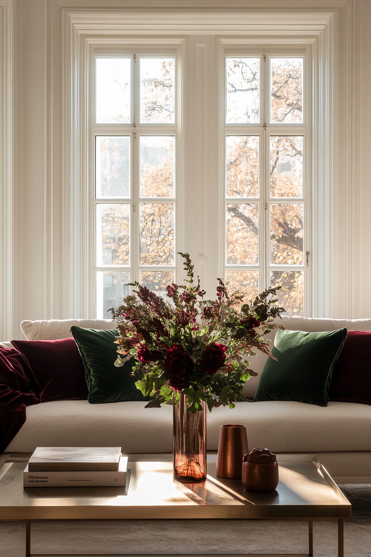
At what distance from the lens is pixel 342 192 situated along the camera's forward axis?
3.71 m

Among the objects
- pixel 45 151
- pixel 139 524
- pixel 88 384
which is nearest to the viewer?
pixel 139 524

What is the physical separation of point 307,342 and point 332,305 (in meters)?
1.10

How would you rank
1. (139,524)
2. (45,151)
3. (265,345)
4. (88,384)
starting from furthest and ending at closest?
1. (45,151)
2. (88,384)
3. (139,524)
4. (265,345)

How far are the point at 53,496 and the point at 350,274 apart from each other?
8.97ft

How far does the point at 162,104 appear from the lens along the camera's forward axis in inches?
153

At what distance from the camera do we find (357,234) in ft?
12.1

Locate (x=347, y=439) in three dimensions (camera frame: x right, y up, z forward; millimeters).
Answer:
(715, -709, 2332)

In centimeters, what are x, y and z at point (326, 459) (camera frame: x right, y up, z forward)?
(62, -79, 232)

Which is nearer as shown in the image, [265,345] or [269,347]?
[265,345]

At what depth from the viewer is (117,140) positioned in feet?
12.8

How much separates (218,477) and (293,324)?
4.87 ft

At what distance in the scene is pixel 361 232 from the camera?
3693 millimetres

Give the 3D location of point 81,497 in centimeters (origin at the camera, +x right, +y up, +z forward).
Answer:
(-30, -63, 152)

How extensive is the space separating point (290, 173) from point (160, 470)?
8.87 feet

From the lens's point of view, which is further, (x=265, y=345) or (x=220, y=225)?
(x=220, y=225)

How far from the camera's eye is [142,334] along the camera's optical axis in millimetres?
1567

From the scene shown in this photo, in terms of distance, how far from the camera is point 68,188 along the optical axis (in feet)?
12.2

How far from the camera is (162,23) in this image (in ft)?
12.3

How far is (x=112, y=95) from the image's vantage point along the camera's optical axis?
390 centimetres

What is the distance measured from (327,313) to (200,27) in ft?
7.32

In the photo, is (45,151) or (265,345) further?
(45,151)

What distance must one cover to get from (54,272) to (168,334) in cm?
229
